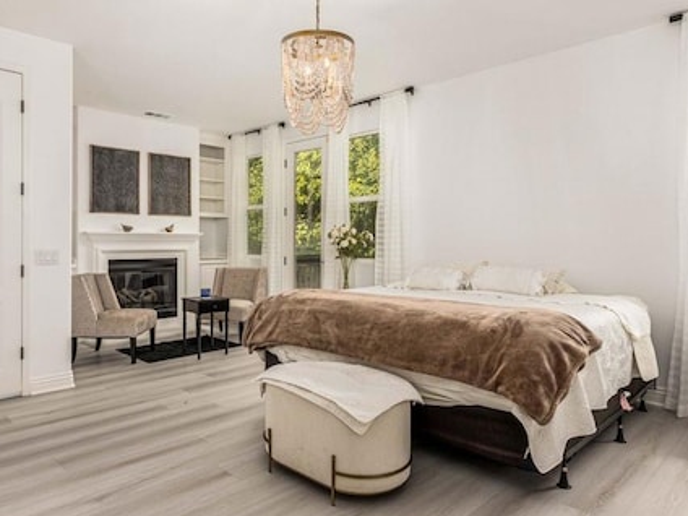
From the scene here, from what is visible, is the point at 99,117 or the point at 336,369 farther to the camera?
the point at 99,117

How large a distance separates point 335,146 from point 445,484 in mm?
4346

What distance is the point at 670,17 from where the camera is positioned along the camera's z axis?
392cm

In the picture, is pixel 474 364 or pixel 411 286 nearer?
pixel 474 364

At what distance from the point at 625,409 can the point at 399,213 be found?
2879mm

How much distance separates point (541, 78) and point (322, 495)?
3905 millimetres

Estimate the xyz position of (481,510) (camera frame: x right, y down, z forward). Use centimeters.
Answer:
(61, 114, 232)

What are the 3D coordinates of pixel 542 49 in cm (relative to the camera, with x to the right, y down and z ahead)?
(164, -172, 451)

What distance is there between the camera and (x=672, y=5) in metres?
3.76

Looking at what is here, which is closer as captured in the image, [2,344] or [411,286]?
[2,344]

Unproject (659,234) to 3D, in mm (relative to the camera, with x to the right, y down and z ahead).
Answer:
(2331, -165, 4021)

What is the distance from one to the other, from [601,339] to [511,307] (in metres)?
0.52

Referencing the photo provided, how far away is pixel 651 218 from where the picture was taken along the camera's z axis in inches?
160

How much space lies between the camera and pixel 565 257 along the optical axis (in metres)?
4.48

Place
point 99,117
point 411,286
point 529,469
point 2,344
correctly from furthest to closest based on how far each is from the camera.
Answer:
point 99,117
point 411,286
point 2,344
point 529,469

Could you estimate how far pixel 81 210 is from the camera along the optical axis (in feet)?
20.1

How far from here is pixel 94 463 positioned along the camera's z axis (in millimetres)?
2670

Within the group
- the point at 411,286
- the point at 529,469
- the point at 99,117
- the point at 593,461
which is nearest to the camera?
the point at 529,469

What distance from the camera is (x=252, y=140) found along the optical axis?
24.4 ft

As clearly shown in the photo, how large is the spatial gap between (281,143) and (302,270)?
5.67ft

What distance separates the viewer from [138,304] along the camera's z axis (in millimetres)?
6587

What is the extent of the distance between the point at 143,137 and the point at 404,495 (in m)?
5.81

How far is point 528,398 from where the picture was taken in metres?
2.34
